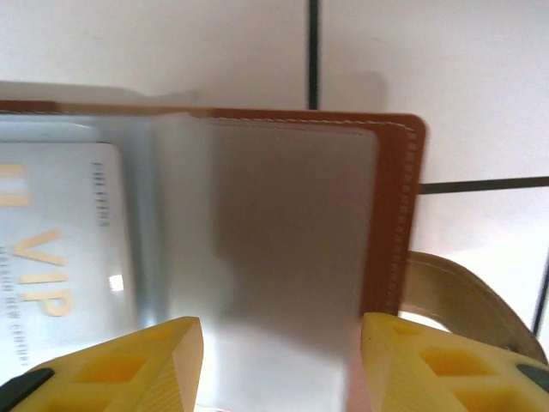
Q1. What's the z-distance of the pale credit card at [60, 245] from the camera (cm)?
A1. That's 9.1 cm.

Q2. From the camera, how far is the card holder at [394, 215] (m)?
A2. The card holder at [394, 215] sits about 0.097 m away.

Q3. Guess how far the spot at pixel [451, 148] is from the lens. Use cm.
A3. 11.6 cm, roughly.

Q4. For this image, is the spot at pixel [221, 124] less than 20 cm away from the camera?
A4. yes

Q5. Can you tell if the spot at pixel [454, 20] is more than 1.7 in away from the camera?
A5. yes

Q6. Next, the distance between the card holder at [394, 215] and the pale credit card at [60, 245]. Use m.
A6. Roughly 0.093 m in a straight line.

